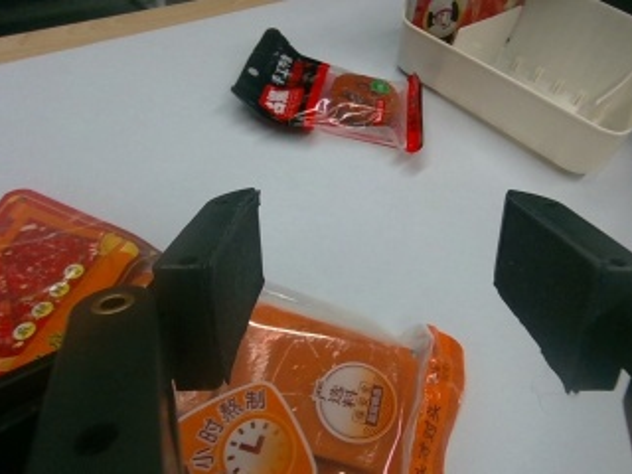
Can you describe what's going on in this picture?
A dark two-fingered gripper is held open over a white tabletop. Several plastic-wrapped packets with Chinese writing lie on the table, mostly in red and orange. An off-white plastic container is partly visible at the upper right.
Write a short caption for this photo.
An open gripper reaches over packaged goods on a white table.
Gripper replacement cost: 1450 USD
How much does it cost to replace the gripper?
1450 USD
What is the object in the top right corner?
An off-white plastic tray
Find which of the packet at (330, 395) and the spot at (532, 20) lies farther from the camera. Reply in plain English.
The spot at (532, 20).
